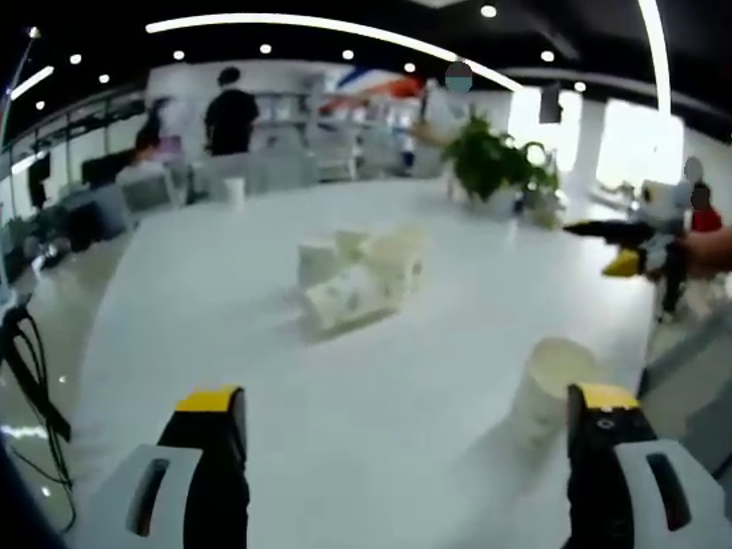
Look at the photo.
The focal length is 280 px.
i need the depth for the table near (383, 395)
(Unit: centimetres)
approximately 26 centimetres
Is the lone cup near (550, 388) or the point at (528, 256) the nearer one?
the lone cup near (550, 388)
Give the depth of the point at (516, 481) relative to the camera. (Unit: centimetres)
approximately 16 centimetres
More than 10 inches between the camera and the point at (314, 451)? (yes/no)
no
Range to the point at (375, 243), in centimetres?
approximately 38 centimetres
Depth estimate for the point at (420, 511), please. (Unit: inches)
approximately 6 inches
